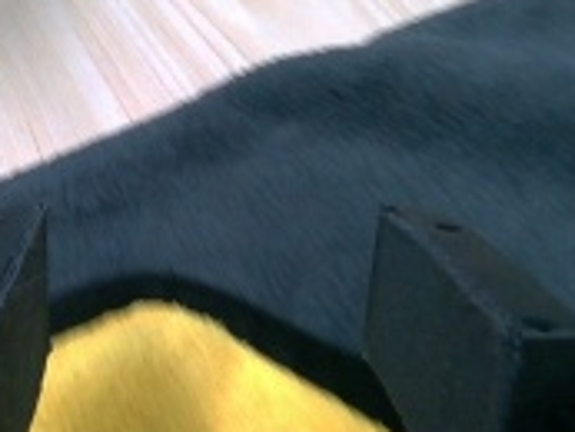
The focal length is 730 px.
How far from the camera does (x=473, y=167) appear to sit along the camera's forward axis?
6.80 inches

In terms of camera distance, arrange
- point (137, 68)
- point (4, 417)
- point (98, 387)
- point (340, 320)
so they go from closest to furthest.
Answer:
point (4, 417), point (98, 387), point (340, 320), point (137, 68)

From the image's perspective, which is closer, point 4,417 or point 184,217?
point 4,417

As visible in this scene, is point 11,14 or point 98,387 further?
point 11,14

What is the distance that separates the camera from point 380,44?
17.9cm

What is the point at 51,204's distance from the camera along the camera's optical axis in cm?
15.8

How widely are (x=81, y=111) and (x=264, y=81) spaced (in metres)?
0.05

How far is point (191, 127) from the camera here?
172mm

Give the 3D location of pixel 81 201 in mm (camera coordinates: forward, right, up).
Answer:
(159, -47, 3)

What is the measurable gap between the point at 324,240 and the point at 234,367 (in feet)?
0.12

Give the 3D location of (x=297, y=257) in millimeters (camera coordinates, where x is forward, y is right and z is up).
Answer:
(158, 1, -9)

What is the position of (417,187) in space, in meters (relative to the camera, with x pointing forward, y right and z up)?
(0.169, 0.028, 0.006)

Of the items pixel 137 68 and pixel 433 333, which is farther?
pixel 137 68

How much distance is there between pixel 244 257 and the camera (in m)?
0.16

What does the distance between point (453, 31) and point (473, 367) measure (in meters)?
0.13

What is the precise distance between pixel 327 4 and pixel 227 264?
9.6 centimetres

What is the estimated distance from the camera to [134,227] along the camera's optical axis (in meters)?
0.16

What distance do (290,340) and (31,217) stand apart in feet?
0.22

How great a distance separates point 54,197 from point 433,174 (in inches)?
3.37

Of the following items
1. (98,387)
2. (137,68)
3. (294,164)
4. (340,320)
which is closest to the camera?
(98,387)

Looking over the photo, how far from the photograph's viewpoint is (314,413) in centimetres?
13.5

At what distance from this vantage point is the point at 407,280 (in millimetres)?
95

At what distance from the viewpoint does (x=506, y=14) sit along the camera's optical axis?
197mm
